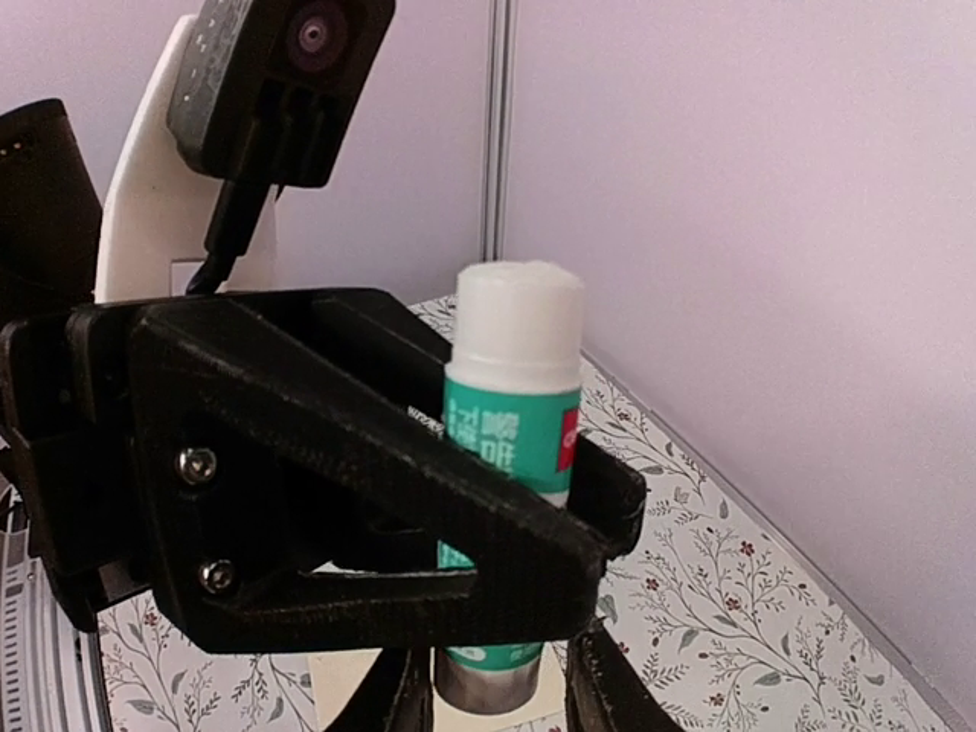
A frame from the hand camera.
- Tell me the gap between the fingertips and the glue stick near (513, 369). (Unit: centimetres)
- 5.9 centimetres.
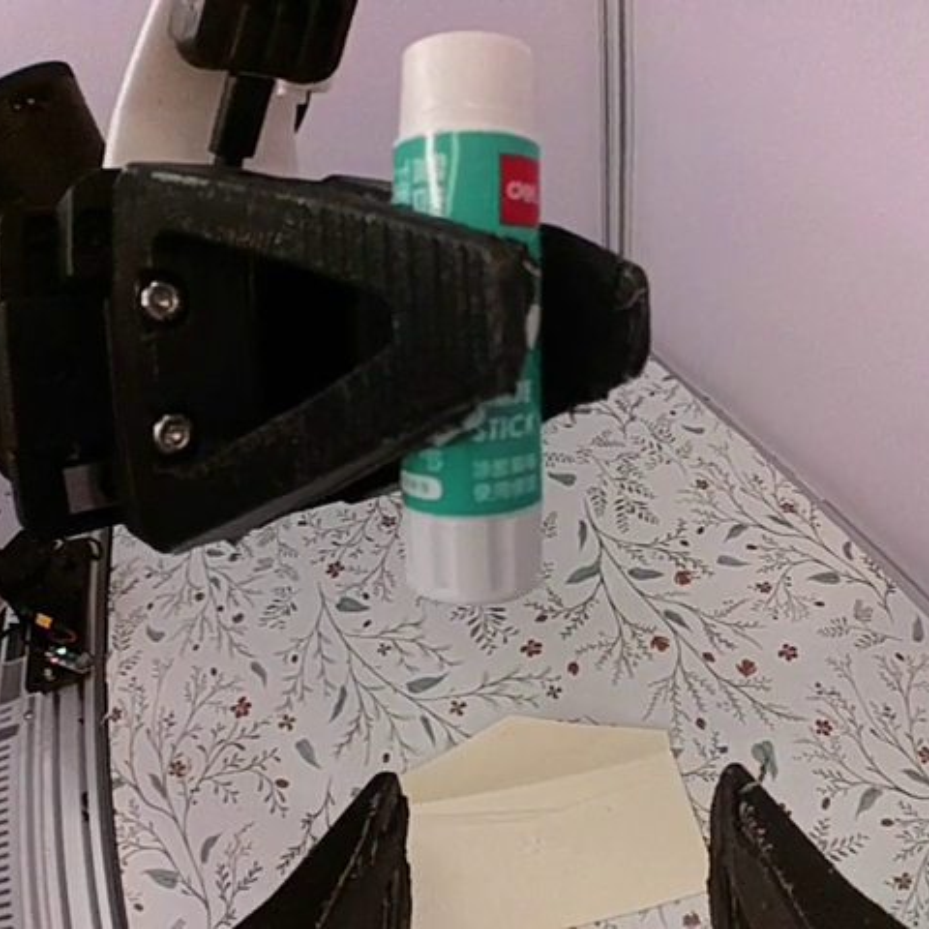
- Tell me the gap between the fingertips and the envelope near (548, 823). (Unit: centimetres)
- 37.3 centimetres.
